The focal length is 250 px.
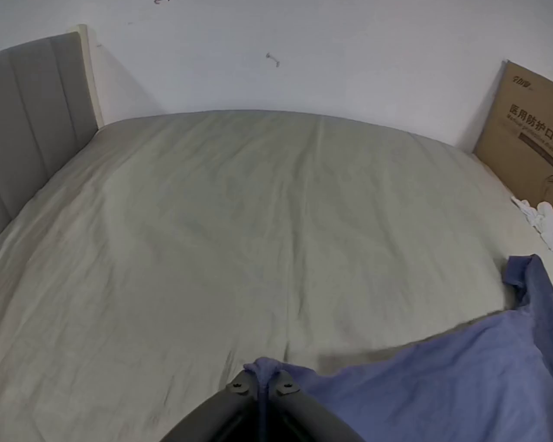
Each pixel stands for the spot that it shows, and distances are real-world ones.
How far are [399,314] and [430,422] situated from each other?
0.386 ft

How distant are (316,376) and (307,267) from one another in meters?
0.123

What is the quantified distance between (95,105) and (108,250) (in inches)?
27.56

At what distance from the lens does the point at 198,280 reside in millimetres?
239

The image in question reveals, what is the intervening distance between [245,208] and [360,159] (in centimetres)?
30.9

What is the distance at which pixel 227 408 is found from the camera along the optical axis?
6.4 cm

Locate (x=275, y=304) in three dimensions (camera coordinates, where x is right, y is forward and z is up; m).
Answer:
(-0.001, 0.227, -0.080)

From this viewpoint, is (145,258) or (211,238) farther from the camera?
(211,238)

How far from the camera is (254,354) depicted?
0.187 metres

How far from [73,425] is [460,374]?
0.374 metres

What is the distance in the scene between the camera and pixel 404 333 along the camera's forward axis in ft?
0.697

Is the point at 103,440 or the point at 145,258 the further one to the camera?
the point at 145,258

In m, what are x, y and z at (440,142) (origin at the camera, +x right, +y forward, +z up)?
(0.647, 0.823, 0.340)

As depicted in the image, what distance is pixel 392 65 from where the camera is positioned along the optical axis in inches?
26.58

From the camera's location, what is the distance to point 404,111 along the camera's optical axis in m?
0.787

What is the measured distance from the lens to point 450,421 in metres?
0.134

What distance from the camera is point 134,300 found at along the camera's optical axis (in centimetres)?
21.3

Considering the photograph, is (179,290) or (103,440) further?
(179,290)

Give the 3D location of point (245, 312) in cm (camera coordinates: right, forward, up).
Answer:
(-2.9, 21.8, -8.5)

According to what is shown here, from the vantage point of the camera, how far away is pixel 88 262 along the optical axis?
24.0 centimetres

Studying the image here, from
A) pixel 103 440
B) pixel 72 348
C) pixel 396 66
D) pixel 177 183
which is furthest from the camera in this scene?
pixel 396 66

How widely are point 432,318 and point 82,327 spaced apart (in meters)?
0.379

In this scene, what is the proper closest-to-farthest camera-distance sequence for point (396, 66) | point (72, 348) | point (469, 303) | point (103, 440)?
point (103, 440), point (72, 348), point (469, 303), point (396, 66)
